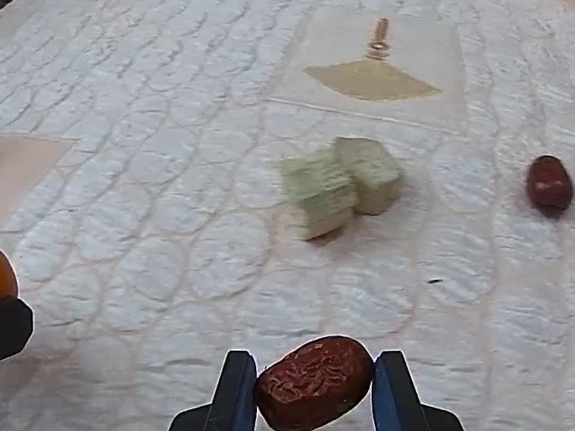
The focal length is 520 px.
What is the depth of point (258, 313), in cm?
17.8
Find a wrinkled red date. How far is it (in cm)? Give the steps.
Pixel: (321, 377)
Edges: (264, 416), (367, 352)
Size in pixels = sqrt((367 - 264)^2 + (416 - 352)^2) = 121 px
Physical size: about 2.8 cm
Distance from the camera = focal length * physical size / size in pixels = 520 * 2.8 / 121 = 12.0 cm
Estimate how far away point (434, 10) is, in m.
0.34
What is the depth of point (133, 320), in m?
0.18
